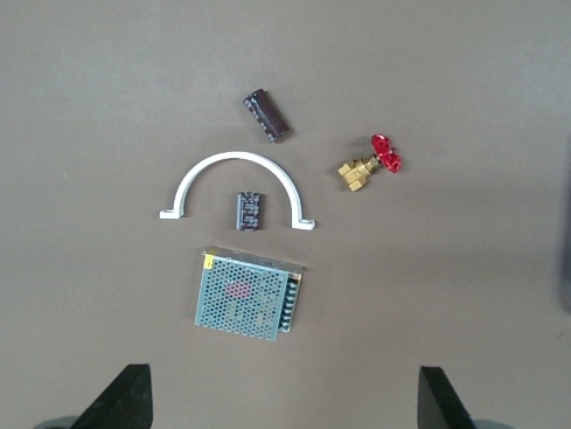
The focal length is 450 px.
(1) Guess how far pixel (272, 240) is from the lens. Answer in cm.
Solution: 60.8 centimetres
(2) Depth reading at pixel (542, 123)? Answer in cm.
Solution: 54.5 centimetres
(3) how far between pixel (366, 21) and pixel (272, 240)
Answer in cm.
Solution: 29.8 centimetres
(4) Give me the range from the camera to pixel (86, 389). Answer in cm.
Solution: 67.7 centimetres
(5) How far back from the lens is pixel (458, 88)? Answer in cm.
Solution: 54.7 centimetres
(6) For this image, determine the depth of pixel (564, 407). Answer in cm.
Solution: 61.0 centimetres
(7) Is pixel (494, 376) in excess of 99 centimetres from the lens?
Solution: No
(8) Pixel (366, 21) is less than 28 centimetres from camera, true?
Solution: No
